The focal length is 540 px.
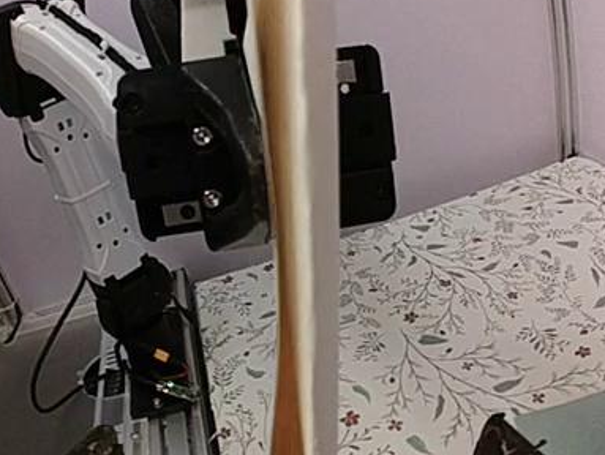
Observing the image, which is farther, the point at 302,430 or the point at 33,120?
the point at 33,120

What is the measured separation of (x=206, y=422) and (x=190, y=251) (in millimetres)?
341

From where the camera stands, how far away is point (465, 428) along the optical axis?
46.5cm

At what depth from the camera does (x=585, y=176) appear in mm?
814

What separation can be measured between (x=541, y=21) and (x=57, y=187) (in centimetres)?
80.5

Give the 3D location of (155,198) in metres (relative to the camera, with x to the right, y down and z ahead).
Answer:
(-0.056, -0.011, 0.201)

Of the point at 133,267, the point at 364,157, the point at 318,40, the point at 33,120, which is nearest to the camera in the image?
the point at 318,40

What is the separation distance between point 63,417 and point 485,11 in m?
0.852

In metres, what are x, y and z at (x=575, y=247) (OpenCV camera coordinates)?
(0.364, 0.032, 0.657)

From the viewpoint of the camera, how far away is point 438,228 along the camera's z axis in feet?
2.579

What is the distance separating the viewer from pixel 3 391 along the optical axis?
0.638 meters

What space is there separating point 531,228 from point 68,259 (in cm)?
69.5

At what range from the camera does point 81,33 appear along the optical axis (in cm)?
37.8

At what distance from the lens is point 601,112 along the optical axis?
2.689 feet

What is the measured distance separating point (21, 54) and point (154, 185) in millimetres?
310

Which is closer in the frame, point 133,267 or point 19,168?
point 133,267

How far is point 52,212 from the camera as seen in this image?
2.462 ft

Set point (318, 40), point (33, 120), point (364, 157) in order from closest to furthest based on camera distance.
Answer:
point (318, 40)
point (364, 157)
point (33, 120)

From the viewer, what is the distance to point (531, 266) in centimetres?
65.0

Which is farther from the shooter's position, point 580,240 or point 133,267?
point 580,240

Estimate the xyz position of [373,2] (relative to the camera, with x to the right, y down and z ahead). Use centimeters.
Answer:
(10.7, -33.1, 74.3)

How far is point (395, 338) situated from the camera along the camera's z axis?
602mm

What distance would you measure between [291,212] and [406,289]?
630 mm
